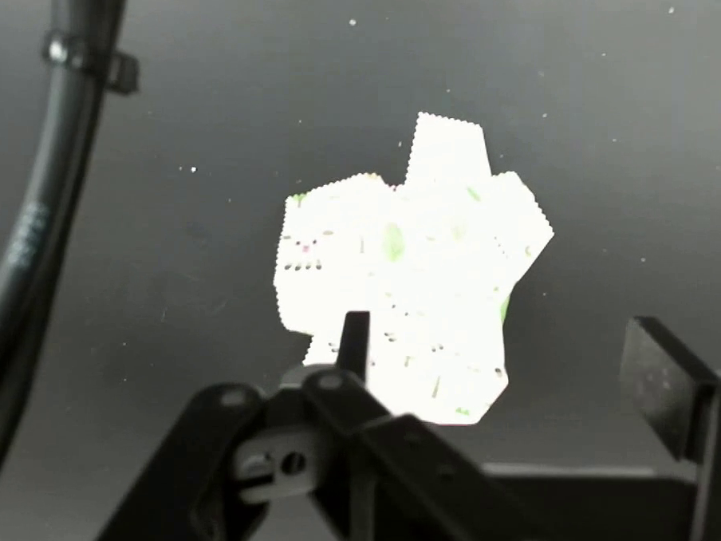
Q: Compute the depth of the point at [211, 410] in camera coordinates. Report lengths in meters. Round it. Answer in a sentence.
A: The camera sees the point at [211, 410] at a depth of 0.11m.
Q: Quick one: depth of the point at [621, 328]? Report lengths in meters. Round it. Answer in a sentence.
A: The camera sees the point at [621, 328] at a depth of 0.30m.
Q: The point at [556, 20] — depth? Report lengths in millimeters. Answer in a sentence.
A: The point at [556, 20] is at a depth of 265mm.
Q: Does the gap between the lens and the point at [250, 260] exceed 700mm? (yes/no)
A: No
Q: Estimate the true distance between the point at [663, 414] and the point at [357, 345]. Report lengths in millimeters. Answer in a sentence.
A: The straight-line distance between the point at [663, 414] and the point at [357, 345] is 77mm.
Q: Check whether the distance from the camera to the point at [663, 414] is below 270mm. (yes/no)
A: Yes
